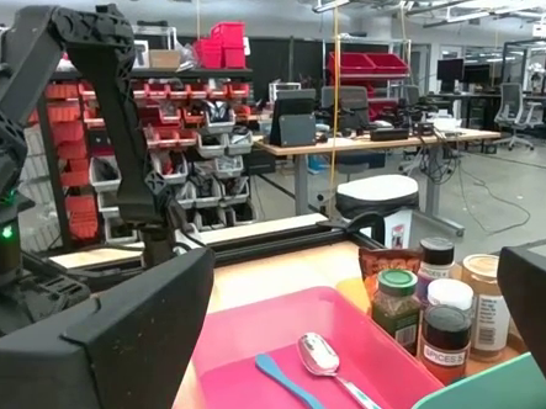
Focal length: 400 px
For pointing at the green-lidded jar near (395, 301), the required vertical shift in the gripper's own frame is down.
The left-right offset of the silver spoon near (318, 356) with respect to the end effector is 0.9 cm left.
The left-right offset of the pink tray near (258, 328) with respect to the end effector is 8.1 cm left.
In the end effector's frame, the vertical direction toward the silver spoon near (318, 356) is down.
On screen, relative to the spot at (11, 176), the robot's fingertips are lower.
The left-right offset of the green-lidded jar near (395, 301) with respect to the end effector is 7.4 cm right.
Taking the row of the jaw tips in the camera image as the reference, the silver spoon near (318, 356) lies below it.
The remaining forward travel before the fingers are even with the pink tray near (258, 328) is 29.6 cm.
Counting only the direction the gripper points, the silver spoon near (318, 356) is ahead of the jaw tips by 26.8 cm.
